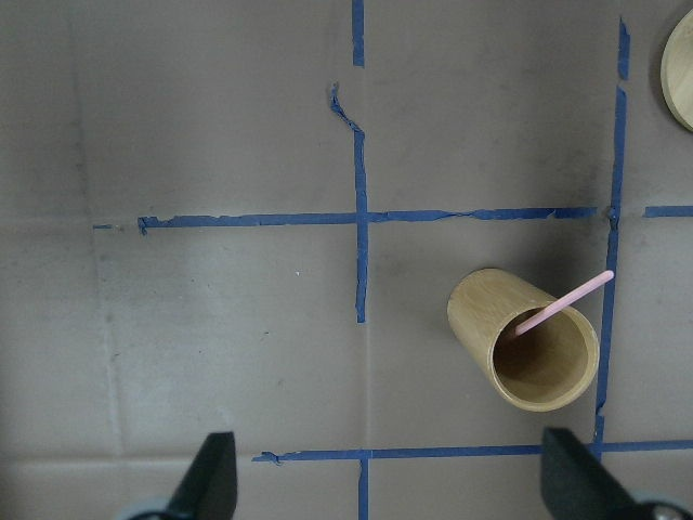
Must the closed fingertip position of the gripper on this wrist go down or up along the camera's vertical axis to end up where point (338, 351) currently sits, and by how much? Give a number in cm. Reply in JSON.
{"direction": "down", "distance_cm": 3.2}

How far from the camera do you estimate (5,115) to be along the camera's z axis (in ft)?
1.455

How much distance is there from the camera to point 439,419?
49.8 centimetres

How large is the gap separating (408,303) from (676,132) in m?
0.290

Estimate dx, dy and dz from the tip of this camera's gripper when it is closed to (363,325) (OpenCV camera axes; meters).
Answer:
(-0.001, 0.006, 0.321)

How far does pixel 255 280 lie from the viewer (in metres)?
0.472

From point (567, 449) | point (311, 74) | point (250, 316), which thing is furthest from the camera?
point (250, 316)

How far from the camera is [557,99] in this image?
0.448 m

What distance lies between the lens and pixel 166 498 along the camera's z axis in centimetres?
51.0

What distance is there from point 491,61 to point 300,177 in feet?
0.648

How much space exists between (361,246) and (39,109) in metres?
0.312

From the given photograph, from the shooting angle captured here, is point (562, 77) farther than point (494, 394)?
No

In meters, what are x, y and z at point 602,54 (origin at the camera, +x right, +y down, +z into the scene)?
(0.221, -0.179, 0.442)

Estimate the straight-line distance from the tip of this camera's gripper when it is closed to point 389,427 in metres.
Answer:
0.358

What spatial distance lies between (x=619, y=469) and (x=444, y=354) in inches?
8.81

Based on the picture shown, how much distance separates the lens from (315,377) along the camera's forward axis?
48.9cm

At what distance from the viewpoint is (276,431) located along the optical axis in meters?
0.499

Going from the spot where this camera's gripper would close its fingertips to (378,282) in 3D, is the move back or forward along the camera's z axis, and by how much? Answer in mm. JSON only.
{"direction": "forward", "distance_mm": 314}

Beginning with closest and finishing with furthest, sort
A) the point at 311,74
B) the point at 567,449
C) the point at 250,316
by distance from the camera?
the point at 567,449
the point at 311,74
the point at 250,316

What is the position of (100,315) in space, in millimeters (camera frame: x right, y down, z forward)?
(-241, 56, 476)

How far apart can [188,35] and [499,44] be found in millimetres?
272

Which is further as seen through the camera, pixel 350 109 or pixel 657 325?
pixel 657 325

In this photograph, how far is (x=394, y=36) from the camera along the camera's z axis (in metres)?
0.437

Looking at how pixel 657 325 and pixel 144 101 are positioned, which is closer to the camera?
pixel 144 101

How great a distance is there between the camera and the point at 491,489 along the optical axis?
0.513m

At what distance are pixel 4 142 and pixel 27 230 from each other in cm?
8.0

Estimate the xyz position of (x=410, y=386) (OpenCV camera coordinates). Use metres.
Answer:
(0.057, 0.128, 0.492)
